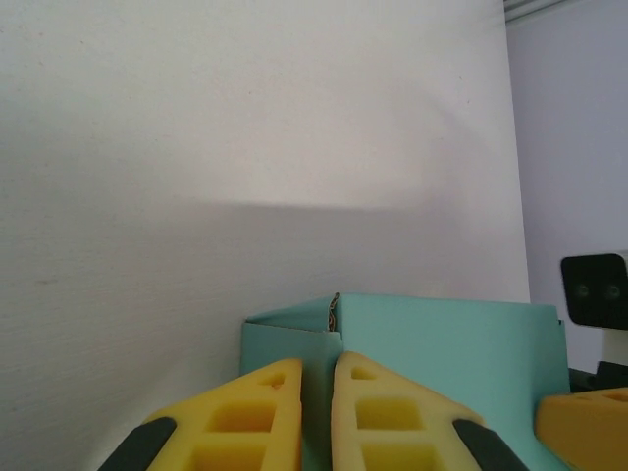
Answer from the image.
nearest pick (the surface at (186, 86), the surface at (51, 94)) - The surface at (51, 94)
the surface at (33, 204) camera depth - 0.08 m
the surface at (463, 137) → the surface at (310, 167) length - 0.24 m
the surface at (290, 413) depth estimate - 0.07 m
